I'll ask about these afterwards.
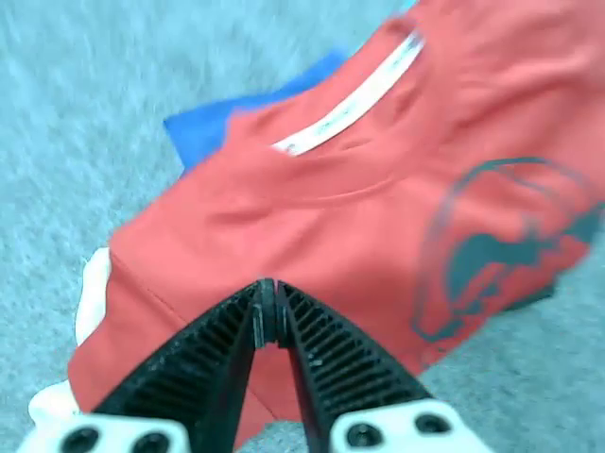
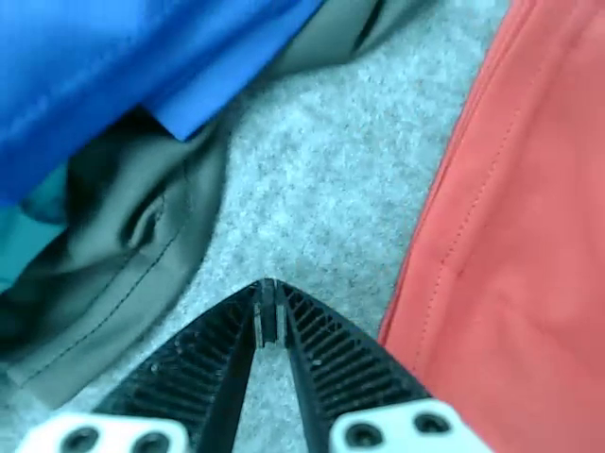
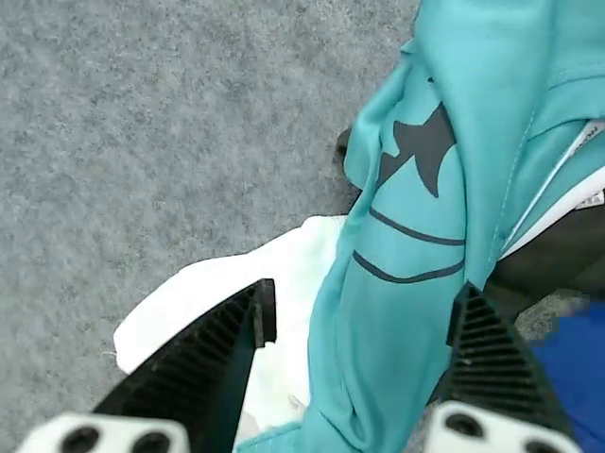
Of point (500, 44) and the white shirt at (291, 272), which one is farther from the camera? The white shirt at (291, 272).
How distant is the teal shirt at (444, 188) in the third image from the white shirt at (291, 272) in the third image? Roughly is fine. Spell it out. Eight centimetres.
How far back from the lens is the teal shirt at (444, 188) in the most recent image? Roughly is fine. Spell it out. Sixteen centimetres.
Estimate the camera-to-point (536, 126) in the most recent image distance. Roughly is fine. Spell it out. Eighteen centimetres.
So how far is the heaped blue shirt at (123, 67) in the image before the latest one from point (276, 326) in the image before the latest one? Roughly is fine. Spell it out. Eight centimetres.
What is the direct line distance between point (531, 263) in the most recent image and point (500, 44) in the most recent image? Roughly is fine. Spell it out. Ten centimetres.
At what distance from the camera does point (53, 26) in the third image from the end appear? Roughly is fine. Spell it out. Twenty-seven centimetres.
